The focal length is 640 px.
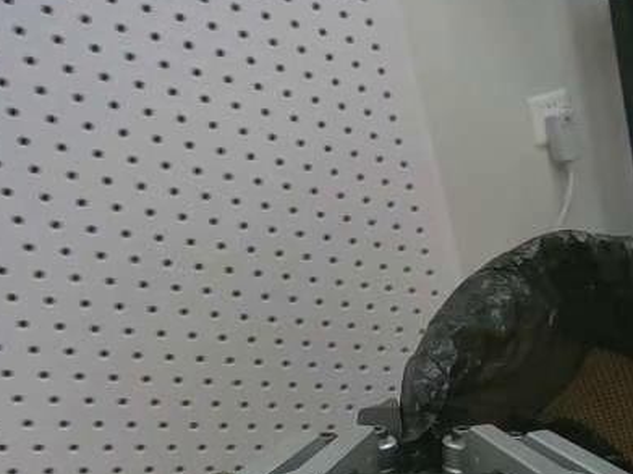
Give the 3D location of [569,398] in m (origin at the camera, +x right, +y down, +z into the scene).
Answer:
(0.118, 0.076, 0.285)

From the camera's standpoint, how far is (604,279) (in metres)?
0.270

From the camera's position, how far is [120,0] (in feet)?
1.228

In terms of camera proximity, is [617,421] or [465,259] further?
[465,259]

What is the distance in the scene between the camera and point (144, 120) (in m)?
0.383

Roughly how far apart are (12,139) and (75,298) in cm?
9.2

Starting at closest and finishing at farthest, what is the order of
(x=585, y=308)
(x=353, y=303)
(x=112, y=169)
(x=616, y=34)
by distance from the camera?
1. (x=585, y=308)
2. (x=112, y=169)
3. (x=353, y=303)
4. (x=616, y=34)

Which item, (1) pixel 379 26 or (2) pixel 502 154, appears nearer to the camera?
(1) pixel 379 26

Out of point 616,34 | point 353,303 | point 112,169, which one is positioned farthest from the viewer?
point 616,34

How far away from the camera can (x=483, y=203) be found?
106.6 centimetres

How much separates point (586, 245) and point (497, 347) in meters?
0.063

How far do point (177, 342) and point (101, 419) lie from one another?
6.2 centimetres

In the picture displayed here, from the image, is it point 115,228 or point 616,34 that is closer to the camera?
point 115,228

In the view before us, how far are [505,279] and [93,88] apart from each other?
0.254 metres

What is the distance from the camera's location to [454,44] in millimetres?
1026

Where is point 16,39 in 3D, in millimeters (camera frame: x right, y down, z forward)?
(-158, -104, 359)

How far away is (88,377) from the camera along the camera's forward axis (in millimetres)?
382

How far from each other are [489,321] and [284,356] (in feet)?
0.670

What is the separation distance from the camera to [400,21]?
0.442 m

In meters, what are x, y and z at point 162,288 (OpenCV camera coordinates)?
(-0.092, 0.032, 0.392)

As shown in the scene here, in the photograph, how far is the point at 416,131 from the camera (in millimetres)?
442

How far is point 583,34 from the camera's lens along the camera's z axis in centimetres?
110.0

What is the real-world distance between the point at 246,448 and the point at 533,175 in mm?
836
